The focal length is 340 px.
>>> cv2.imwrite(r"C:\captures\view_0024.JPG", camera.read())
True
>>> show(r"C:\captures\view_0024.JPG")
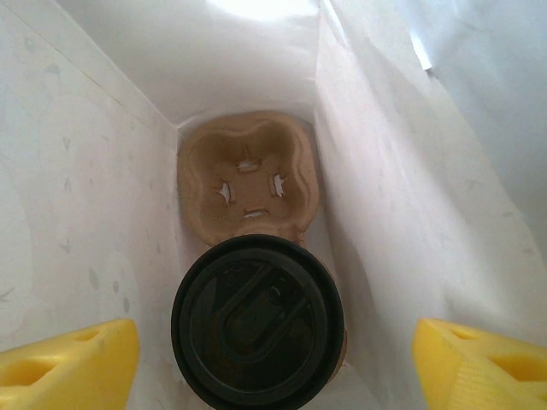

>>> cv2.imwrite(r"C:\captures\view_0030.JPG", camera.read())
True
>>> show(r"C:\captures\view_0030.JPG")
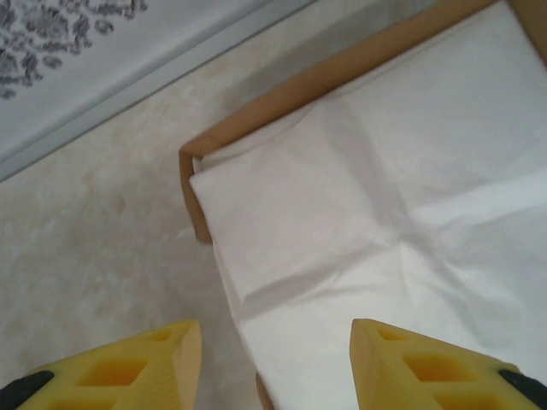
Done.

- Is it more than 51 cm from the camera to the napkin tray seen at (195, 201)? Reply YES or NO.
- NO.
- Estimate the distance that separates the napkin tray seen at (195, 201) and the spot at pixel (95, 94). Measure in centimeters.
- 21.0 cm.
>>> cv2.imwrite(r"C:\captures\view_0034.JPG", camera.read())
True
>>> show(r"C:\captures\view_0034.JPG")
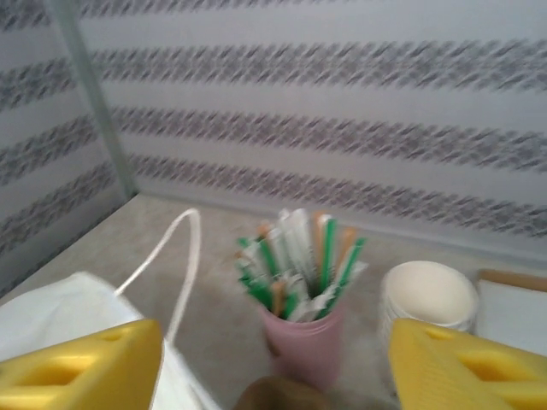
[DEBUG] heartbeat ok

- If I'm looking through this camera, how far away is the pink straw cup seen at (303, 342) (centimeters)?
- 38.8 cm.
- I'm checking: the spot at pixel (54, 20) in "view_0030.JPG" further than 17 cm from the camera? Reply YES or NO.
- YES.
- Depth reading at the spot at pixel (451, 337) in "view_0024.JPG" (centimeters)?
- 7.6 cm.
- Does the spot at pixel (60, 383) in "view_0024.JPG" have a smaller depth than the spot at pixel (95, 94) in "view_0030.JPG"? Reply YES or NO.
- YES.
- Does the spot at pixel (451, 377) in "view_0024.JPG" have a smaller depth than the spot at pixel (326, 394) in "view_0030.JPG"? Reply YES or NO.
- YES.
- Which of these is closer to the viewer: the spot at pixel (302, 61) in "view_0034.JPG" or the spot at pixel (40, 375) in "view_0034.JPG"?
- The spot at pixel (40, 375) in "view_0034.JPG".
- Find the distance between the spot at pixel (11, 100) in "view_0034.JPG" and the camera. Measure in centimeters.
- 68.4 cm.
